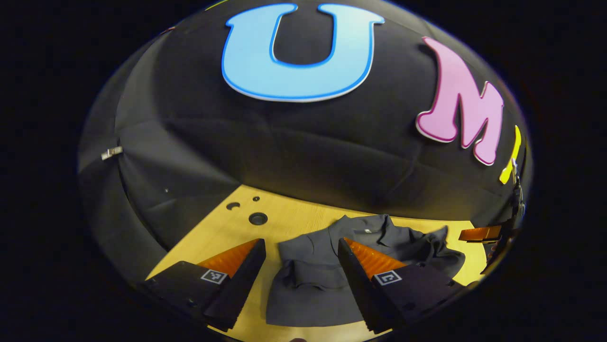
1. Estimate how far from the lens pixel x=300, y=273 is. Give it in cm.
Its depth is about 24.4 cm.
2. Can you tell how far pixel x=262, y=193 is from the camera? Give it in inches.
The camera is 20.0 in from pixel x=262, y=193.
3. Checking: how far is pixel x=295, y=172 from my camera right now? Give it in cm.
Close to 38.6 cm.
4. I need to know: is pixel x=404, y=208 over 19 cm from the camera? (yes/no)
yes
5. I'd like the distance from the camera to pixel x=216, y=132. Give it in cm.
I'd estimate 34.9 cm.
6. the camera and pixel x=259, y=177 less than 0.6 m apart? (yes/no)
yes
